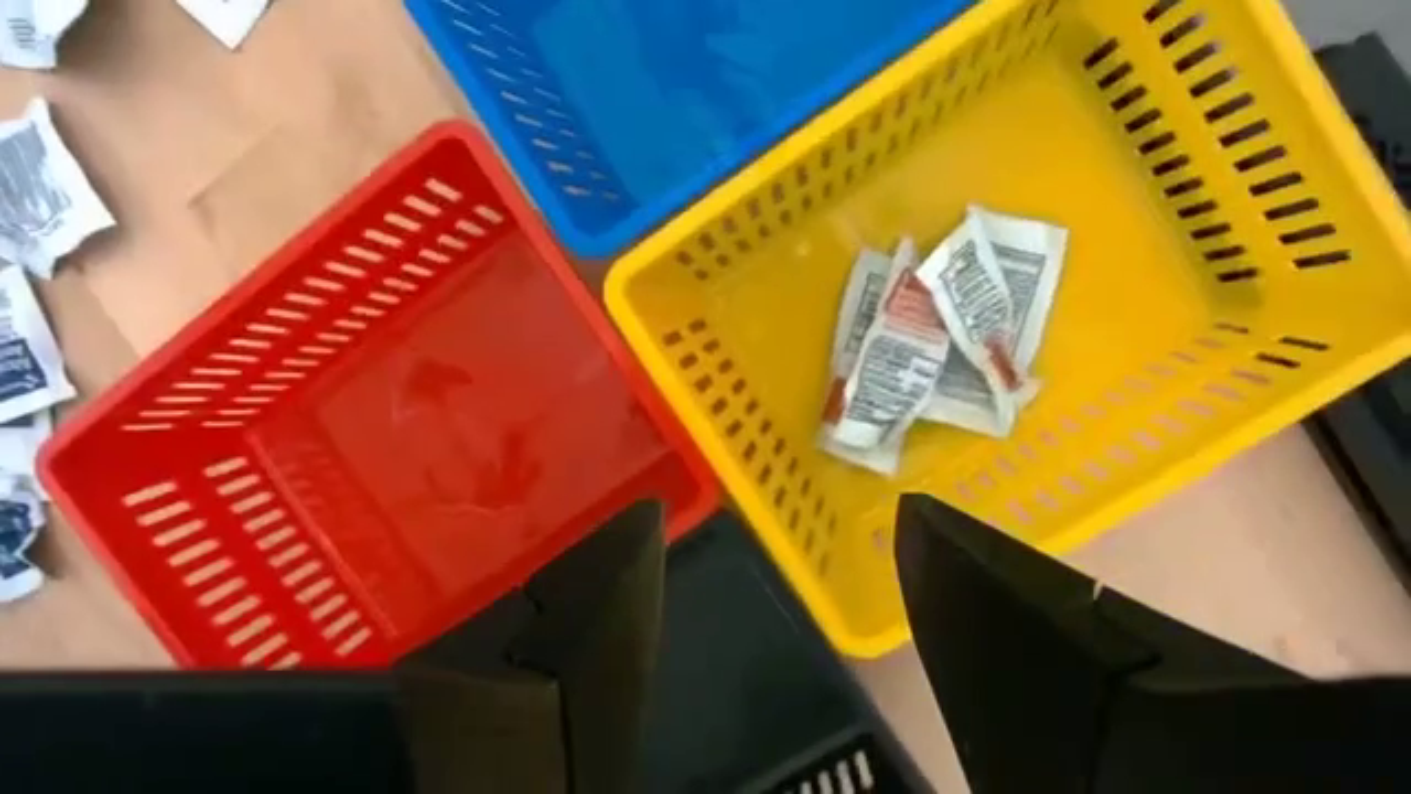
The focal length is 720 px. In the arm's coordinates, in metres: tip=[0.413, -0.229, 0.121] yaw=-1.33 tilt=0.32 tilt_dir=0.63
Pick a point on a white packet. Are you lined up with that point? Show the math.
White packet: at (56, 212)
Going straight down, the gripper lands at: (787, 442)
Gap right in the picture ≈ -0.241 m
Gap up in the picture ≈ 0.072 m
Picture right, in the arm's axes = (cos(yaw), sin(yaw)) = (cos(-1.33), sin(-1.33)) = (0.238, -0.971)
Picture up, in the arm's axes = (-sin(yaw), cos(yaw)) = (0.971, 0.238)
Move = gap right × picture right + gap up × picture up = -0.241 × (0.238, -0.971) + 0.072 × (0.971, 0.238) = (0.013, 0.251) m
Goal = tip + move = (0.413, -0.229) + (0.013, 0.251) = (0.426, 0.022) m
Distance to move = √(0.013² + 0.251²) = 0.251 m
Lined up (within 0.02 m)? 0.251 ≥ 0.02, so no
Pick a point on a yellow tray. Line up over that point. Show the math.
Yellow tray: at (1129, 120)
Going straight down, the gripper lands at: (787, 442)
Gap right in the picture ≈ 0.091 m
Gap up in the picture ≈ 0.090 m
Picture right, in the arm's axes = (cos(yaw), sin(yaw)) = (cos(-1.33), sin(-1.33)) = (0.238, -0.971)
Picture up, in the arm's axes = (-sin(yaw), cos(yaw)) = (0.971, 0.238)
Move = gap right × picture right + gap up × picture up = 0.091 × (0.238, -0.971) + 0.090 × (0.971, 0.238) = (0.109, -0.067) m
Goal = tip + move = (0.413, -0.229) + (0.109, -0.067) = (0.522, -0.296) m
Distance to move = √(0.109² + (-0.067)²) = 0.128 m
Lined up before the move (within 0.02 m)? 0.128 ≥ 0.02, so no
